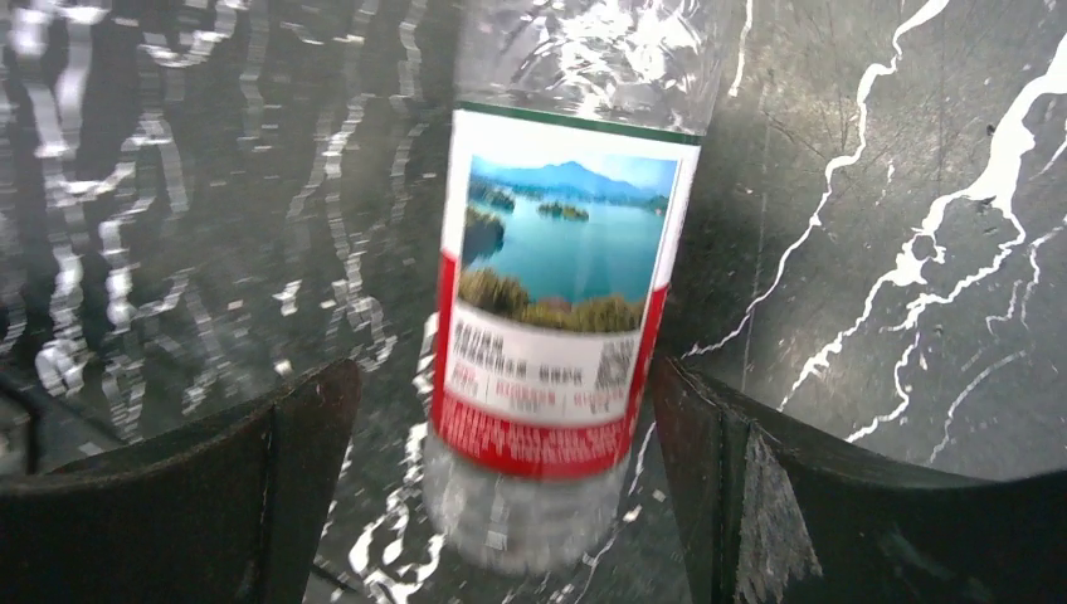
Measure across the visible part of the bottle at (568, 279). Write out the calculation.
Physical size: about 5.6 cm
Endpoints: (442, 262), (665, 293)
Size in the image = sqrt((665 - 442)^2 + (293 - 262)^2) = 225 px
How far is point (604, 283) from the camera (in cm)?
12.5
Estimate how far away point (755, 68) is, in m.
0.153
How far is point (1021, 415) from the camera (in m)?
0.157
